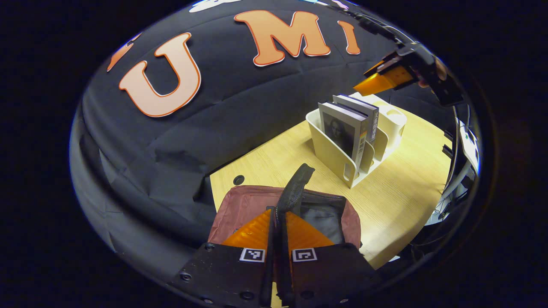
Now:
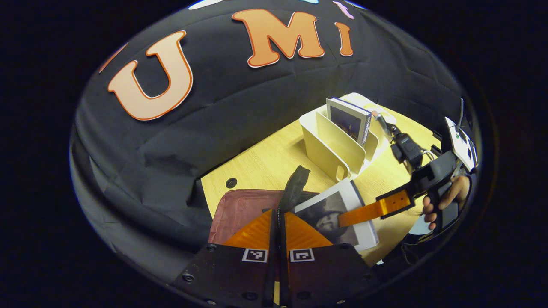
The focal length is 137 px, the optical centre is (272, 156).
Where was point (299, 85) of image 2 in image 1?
[307, 83]
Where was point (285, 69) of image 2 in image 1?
[292, 68]
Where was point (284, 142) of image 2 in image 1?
[293, 141]
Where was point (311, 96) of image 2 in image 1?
[320, 95]
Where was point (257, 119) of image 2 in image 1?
[266, 117]
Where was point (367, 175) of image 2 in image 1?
[376, 174]
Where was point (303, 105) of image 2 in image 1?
[312, 103]
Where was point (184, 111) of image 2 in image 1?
[193, 109]
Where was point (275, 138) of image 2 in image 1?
[285, 137]
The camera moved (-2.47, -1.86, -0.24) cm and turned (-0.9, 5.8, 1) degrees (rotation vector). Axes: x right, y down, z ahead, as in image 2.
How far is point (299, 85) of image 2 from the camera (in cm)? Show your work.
In image 1: (307, 83)
Lens distortion: too large to triangulate
Estimated depth ≈ 52.0 cm
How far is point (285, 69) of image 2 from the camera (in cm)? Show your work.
In image 1: (292, 68)
Lens distortion: too large to triangulate
Estimated depth ≈ 42.4 cm
